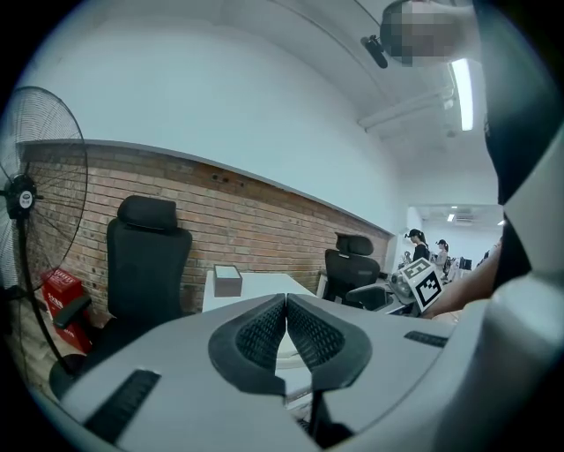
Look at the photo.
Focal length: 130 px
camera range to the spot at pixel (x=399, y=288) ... 21.4 cm
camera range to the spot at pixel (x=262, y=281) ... 83.3 cm
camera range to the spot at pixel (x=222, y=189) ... 83.0 cm
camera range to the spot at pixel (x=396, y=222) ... 223.7 cm
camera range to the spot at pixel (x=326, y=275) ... 126.4 cm
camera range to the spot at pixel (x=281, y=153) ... 89.4 cm
